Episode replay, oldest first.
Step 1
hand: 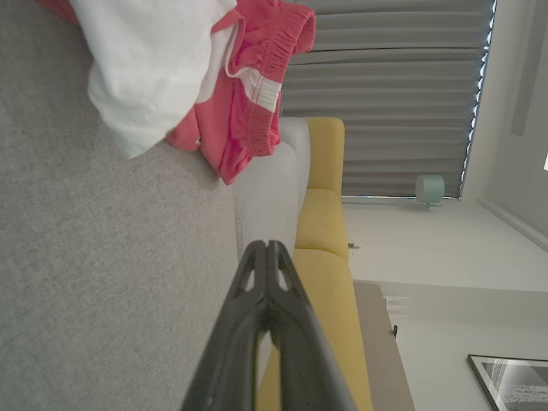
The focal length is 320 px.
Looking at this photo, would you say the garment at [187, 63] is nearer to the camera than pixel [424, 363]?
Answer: yes
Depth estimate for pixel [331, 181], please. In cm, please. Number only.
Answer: 291.5
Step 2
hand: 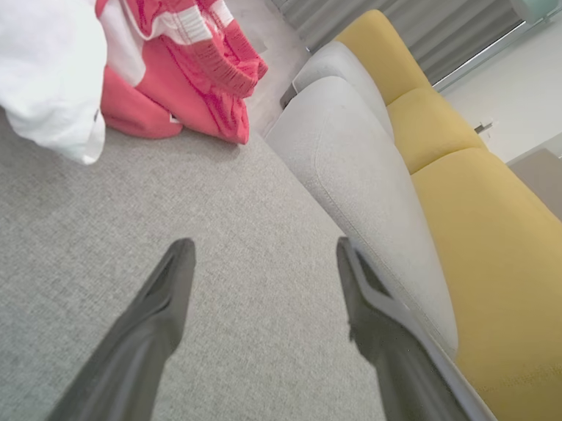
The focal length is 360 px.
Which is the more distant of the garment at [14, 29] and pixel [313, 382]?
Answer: pixel [313, 382]
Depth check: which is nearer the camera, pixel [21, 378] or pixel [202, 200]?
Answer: pixel [21, 378]
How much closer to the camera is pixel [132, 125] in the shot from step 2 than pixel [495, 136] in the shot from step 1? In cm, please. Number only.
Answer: 316.1
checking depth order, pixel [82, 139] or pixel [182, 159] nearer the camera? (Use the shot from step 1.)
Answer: pixel [82, 139]
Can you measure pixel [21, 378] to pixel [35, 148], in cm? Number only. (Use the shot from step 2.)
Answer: 10.6
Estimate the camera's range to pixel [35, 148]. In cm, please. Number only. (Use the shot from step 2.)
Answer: 16.7
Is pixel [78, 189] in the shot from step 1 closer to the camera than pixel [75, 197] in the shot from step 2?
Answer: yes
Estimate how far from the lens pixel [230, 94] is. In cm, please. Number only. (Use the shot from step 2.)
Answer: 26.9
